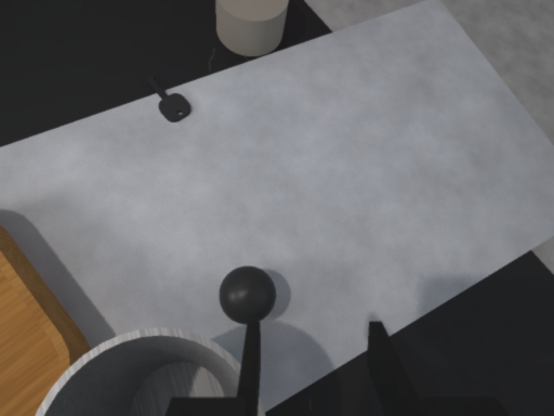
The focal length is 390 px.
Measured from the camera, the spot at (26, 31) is 12.0 inches away.
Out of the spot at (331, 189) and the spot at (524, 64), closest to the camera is the spot at (331, 189).
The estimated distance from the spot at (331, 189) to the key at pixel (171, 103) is 5.4 inches.
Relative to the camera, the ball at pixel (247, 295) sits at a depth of 8.8 inches.
